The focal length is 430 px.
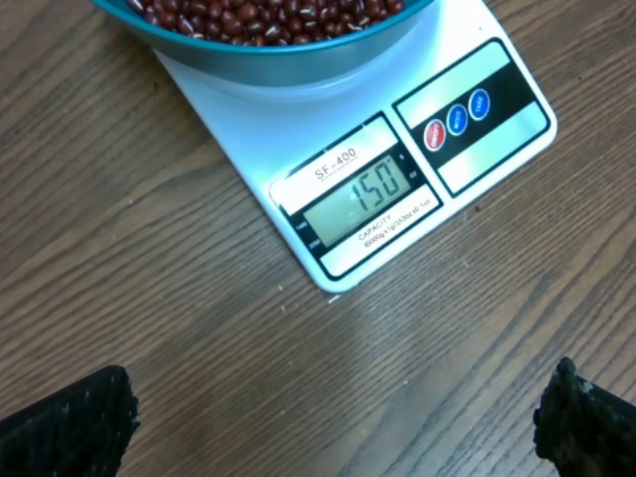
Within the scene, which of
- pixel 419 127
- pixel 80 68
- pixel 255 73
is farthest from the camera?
pixel 80 68

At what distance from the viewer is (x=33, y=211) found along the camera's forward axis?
0.22m

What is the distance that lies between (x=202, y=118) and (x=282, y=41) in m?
0.06

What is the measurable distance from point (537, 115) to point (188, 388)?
0.22 m

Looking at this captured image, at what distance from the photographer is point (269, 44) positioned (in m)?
0.22

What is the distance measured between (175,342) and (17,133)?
13.3 cm

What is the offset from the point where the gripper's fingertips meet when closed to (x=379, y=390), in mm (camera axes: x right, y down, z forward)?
(26, 43, 122)

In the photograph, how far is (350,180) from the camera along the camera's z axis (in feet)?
0.68

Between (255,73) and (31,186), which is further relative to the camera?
(31,186)

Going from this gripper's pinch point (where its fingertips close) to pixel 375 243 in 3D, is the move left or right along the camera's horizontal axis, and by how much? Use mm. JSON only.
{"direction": "right", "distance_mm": 23}

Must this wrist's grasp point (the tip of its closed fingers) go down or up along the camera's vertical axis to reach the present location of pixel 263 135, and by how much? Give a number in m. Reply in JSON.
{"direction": "up", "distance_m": 0.083}

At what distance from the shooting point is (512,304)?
0.729 ft

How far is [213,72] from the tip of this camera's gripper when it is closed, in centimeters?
12.3

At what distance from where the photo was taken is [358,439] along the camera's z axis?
215 mm

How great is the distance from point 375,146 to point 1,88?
7.59 inches

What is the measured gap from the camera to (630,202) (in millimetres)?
229

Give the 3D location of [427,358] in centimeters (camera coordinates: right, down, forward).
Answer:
(5.7, 6.2, 21.9)

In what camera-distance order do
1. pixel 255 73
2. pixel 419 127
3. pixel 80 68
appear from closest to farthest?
1. pixel 255 73
2. pixel 419 127
3. pixel 80 68

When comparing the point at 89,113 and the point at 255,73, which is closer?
the point at 255,73

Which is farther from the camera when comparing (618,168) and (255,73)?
(618,168)

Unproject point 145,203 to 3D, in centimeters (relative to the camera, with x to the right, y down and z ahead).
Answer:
(-8.7, -1.8, 22.4)

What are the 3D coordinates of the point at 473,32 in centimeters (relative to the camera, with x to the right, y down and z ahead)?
(7.9, -10.5, 21.3)

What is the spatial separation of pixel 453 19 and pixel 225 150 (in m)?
0.13

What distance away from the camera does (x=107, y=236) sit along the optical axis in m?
0.22

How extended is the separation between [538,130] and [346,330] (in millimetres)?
144

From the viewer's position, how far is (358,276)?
0.21 m

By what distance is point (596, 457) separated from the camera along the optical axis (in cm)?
7.6
